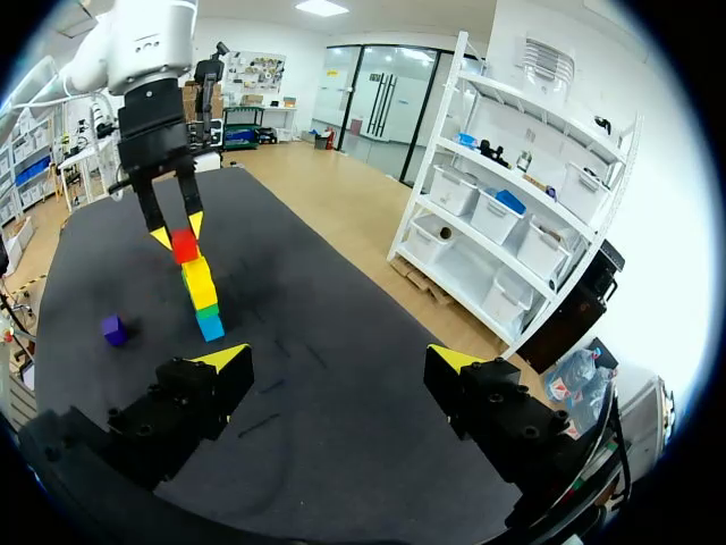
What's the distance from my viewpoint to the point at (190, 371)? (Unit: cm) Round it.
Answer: 6 centimetres
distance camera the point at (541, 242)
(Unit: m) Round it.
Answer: 0.96 metres
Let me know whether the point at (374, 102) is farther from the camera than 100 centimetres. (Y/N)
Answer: Y
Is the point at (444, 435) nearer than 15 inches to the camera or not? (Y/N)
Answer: Y
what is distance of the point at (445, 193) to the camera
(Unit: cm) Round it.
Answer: 132 centimetres
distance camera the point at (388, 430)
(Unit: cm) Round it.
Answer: 24 centimetres
